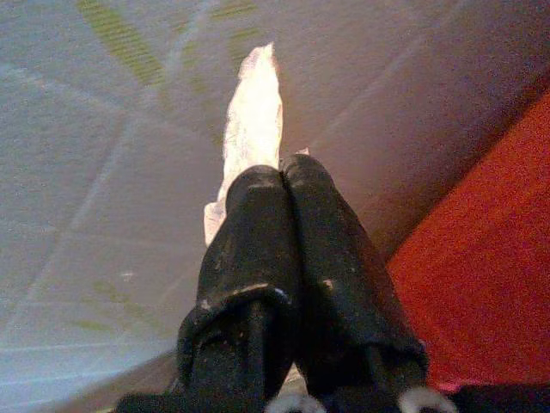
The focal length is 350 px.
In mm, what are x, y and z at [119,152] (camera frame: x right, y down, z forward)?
(-76, -27, 171)

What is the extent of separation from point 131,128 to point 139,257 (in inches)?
4.65

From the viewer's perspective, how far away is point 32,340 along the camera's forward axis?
0.311 metres

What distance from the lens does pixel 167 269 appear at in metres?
0.274

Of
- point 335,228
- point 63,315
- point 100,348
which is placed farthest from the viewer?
point 100,348

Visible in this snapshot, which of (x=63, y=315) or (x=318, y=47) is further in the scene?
(x=63, y=315)

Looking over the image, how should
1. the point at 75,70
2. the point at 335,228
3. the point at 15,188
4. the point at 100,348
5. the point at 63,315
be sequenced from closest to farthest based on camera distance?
the point at 335,228 → the point at 75,70 → the point at 15,188 → the point at 63,315 → the point at 100,348

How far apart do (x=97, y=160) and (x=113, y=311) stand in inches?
7.47

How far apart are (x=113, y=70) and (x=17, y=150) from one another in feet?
0.195

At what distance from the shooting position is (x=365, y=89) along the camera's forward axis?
18.5 cm

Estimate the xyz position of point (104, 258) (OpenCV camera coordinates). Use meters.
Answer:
(-0.116, 0.035, 0.238)

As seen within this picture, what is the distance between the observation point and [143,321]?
0.347 m

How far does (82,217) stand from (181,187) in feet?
0.193

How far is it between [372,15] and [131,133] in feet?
0.403

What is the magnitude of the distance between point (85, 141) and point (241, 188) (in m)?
0.120

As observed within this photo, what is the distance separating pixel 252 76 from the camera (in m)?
0.148

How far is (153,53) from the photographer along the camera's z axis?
137 mm

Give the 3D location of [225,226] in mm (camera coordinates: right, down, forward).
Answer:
(-9, 4, 65)

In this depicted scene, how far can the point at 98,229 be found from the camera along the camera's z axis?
21.1cm

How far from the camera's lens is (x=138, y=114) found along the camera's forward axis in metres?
0.156

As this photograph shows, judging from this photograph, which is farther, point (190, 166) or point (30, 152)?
point (190, 166)

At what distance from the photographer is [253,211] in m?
0.064

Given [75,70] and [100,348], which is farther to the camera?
[100,348]
